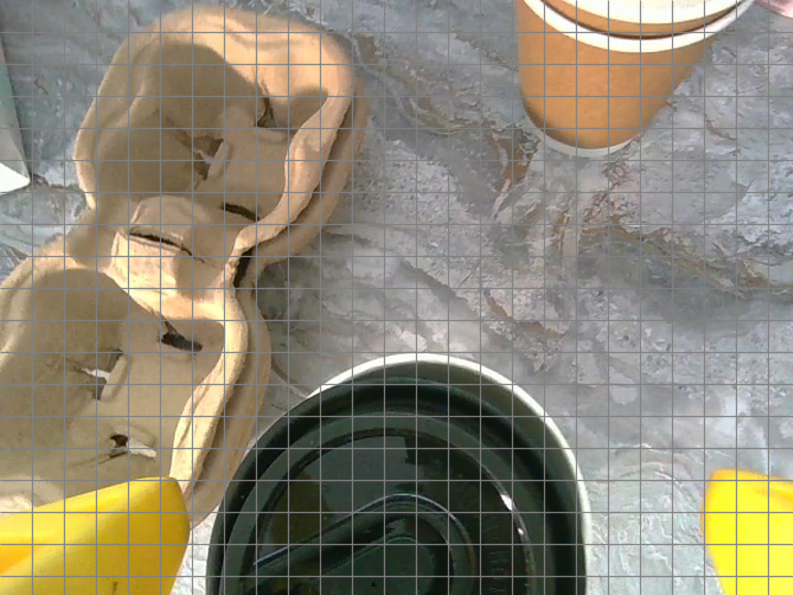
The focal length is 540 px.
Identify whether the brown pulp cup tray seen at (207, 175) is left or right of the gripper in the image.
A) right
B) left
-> B
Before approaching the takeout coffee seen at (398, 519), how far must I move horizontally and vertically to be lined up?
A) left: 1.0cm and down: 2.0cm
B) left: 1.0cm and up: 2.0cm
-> A
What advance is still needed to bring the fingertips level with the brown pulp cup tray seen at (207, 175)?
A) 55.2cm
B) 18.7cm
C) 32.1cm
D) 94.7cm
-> B
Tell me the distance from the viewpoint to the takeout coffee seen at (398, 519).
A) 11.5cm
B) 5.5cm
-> A
